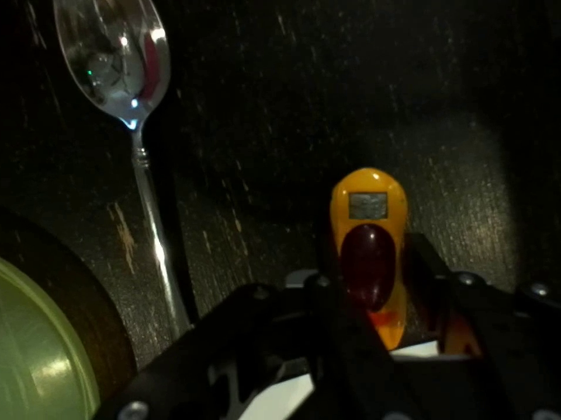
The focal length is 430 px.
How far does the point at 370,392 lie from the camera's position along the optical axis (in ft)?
0.247

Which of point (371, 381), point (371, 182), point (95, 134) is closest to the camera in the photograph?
point (371, 381)

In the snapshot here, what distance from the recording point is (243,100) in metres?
0.187

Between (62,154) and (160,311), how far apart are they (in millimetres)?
84

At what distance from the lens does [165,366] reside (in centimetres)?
9.3

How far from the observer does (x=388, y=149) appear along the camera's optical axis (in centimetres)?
18.4

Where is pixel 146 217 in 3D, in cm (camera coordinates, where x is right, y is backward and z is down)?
(-5.9, -19.3, 0.4)

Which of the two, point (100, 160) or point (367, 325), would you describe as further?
point (100, 160)

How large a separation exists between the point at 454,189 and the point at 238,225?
0.314 feet

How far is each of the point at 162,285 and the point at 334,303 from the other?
109 millimetres

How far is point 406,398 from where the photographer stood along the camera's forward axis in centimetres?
7.4

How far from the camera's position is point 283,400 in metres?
0.198

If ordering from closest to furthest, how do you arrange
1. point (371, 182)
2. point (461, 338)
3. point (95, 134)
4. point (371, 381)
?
point (371, 381), point (461, 338), point (371, 182), point (95, 134)

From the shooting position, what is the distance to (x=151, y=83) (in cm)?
17.8

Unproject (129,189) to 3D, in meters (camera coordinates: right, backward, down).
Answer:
(-0.068, -0.196, -0.009)

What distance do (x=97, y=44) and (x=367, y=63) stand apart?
112mm

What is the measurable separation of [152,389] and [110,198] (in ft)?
0.422

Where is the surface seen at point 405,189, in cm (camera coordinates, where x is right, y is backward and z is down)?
(5.5, -18.5, -0.9)

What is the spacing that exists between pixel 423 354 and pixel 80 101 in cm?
19.1

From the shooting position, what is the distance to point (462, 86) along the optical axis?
0.180m

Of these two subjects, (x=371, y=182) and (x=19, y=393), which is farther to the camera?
(x=19, y=393)

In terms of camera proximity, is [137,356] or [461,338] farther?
[137,356]

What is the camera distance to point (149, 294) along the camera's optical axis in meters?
0.200
